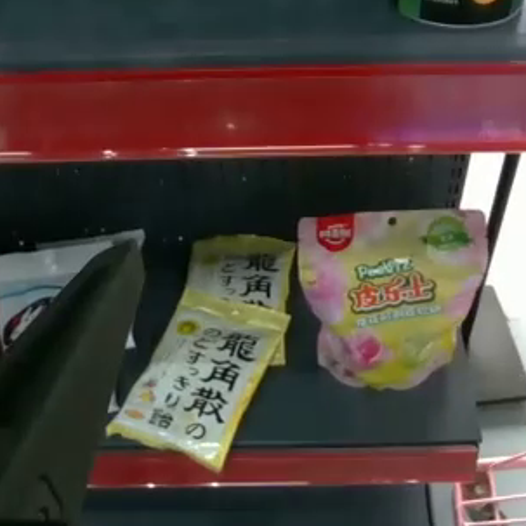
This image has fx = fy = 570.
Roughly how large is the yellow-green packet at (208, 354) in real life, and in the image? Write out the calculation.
Physical size ≈ 18.2 cm
Opposite edges: (164, 448), (233, 302)
Apparent size = sqrt((233 - 164)^2 + (448 - 302)^2) = 161 px
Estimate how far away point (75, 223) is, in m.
0.734
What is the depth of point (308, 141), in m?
0.265
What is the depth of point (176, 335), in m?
0.637
